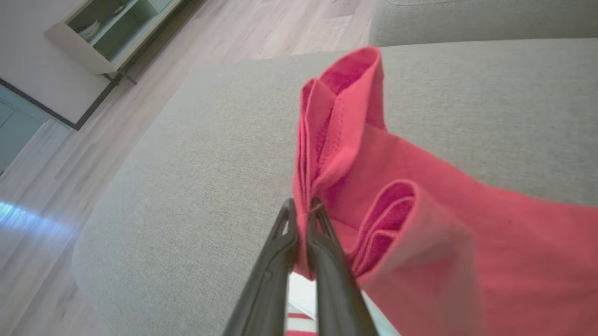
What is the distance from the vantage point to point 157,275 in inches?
10.68

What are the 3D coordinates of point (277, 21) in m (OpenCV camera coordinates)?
(-0.120, -0.914, 1.253)

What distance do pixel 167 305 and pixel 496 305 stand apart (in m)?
0.292

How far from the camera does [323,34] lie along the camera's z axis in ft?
3.374

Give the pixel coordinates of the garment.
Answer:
(337,140)

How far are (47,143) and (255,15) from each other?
6.800 feet

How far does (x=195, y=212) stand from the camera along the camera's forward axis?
282 millimetres

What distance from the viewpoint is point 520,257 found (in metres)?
0.128

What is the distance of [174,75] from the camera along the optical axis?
145.8 cm

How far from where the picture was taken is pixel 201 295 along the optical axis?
0.233 metres

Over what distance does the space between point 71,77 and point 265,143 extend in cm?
219.0

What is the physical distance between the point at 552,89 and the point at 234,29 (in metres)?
1.654

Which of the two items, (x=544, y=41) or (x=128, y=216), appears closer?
(x=544, y=41)

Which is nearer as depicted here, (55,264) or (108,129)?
(55,264)

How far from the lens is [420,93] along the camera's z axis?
23.1cm

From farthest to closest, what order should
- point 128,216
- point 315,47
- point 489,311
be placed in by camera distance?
point 315,47 > point 128,216 > point 489,311

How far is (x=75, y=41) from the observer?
1.373 metres

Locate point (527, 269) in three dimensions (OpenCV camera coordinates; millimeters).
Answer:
(131, 48, 125)
